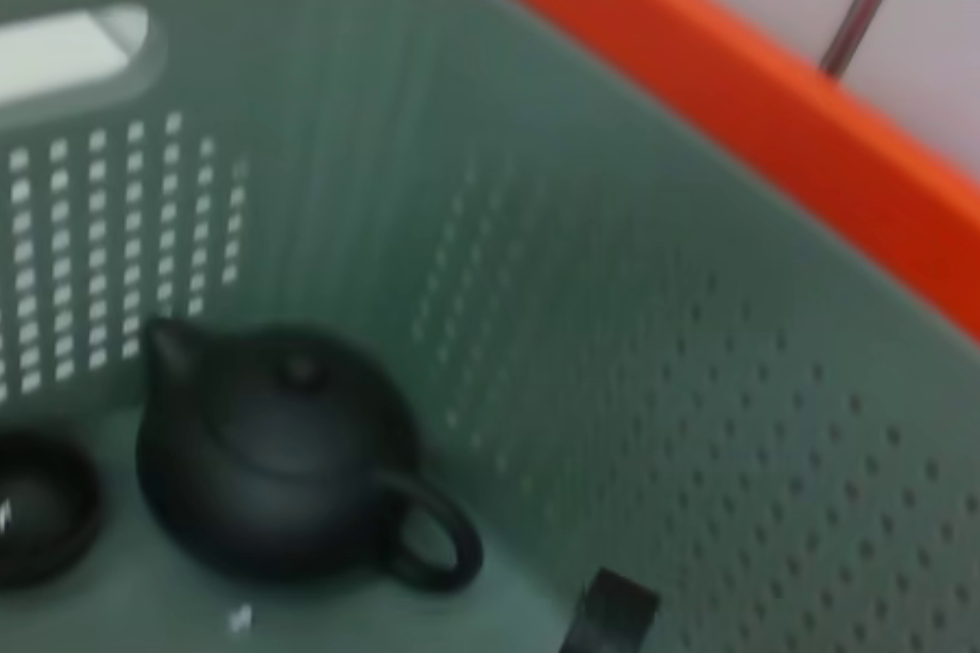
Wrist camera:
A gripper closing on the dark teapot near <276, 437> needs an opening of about 7.9 cm.
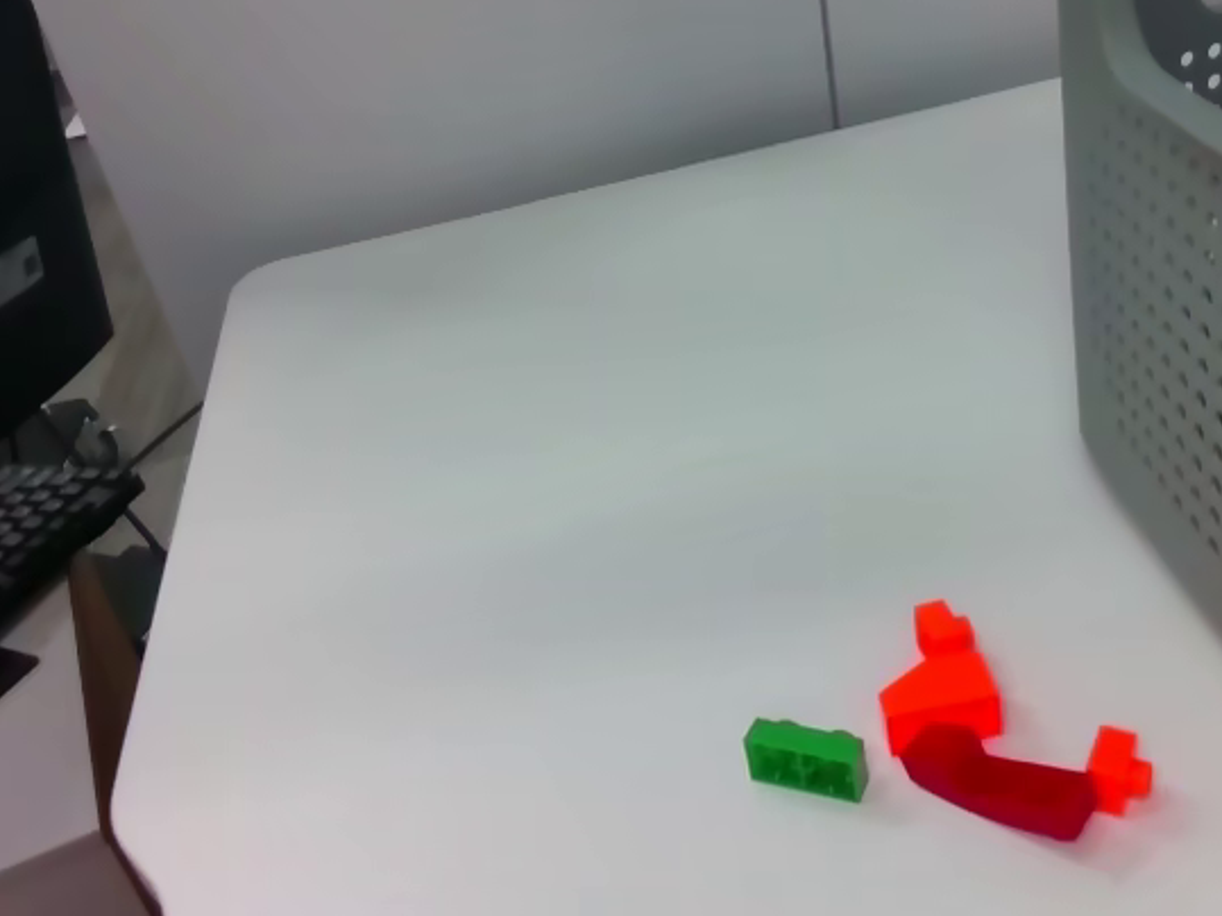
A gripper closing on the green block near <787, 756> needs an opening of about 1.8 cm.
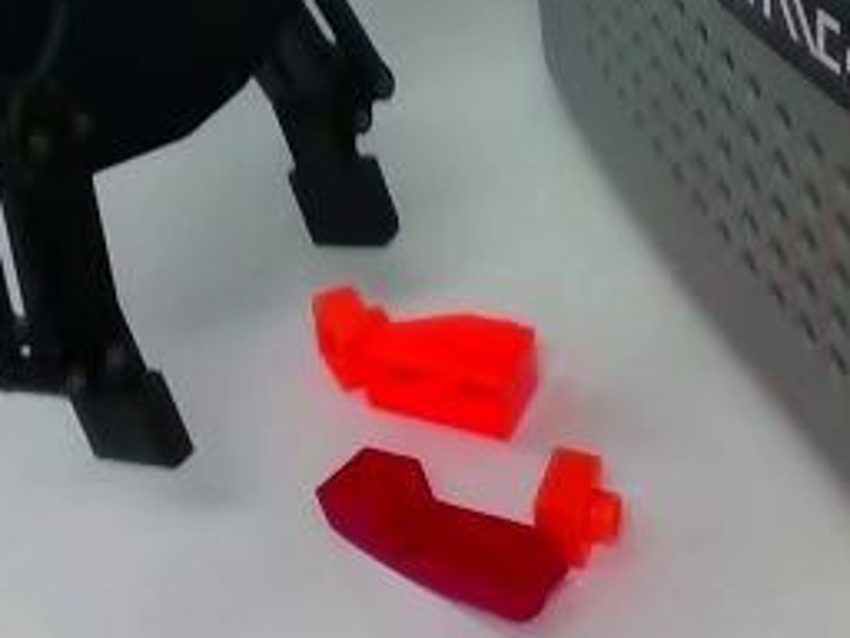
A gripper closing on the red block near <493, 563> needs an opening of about 1.6 cm.
